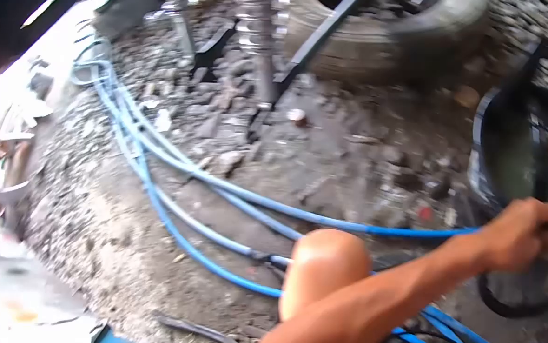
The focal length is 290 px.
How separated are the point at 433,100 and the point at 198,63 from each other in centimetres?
53.5

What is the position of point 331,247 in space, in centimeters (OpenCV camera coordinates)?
(6.3, 8.5, 30.5)

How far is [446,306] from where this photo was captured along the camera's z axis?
46.6cm

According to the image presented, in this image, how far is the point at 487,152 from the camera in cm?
35.9

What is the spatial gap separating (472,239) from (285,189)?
17.58 inches

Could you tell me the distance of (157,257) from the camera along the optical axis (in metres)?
0.727

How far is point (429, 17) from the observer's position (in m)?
0.473

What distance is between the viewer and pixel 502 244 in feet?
0.669

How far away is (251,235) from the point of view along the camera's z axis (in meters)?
0.629

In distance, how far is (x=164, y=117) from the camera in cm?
88.8

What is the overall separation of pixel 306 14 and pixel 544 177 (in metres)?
0.575

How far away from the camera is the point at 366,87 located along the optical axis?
64.3cm

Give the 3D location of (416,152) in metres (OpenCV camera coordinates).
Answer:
(0.310, -0.048, 0.572)

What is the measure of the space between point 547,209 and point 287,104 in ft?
2.053

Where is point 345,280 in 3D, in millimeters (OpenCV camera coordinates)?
(75, 119, 289)

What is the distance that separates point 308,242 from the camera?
32.8 cm

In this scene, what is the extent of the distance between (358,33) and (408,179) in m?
0.328
